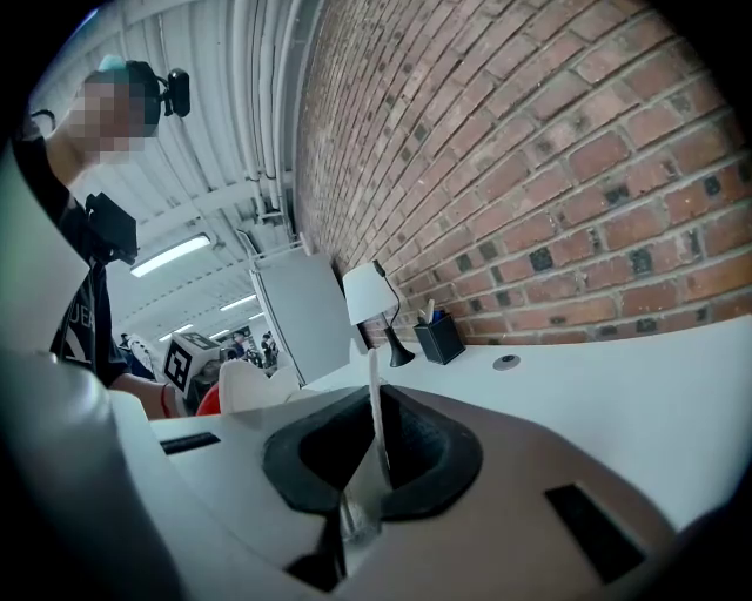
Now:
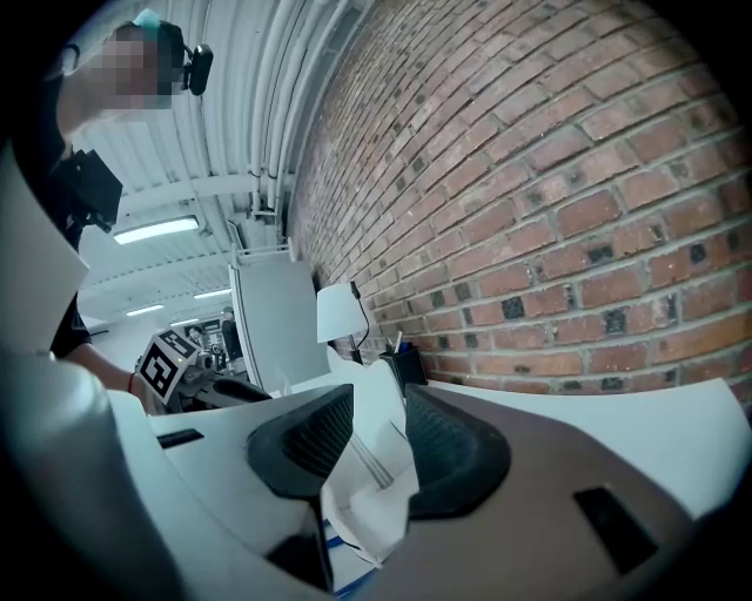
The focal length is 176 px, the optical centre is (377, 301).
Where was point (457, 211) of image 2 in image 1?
[469, 171]
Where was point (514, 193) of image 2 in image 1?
[522, 144]
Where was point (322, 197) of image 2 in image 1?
[326, 186]
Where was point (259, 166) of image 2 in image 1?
[255, 170]
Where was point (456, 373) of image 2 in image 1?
[492, 334]
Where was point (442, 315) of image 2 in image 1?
[470, 278]
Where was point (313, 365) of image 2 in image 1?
[347, 350]
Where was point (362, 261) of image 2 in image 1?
[379, 239]
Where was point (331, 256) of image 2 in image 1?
[347, 241]
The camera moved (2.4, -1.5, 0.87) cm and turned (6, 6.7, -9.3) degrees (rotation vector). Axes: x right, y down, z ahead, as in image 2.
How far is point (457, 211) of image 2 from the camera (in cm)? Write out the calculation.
Match in image 1: (469, 171)
Lens distortion: too large to triangulate
Estimated depth ≈ 35.4 cm
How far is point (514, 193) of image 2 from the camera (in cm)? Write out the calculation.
Match in image 1: (522, 144)
Lens distortion: too large to triangulate
Estimated depth ≈ 24.7 cm
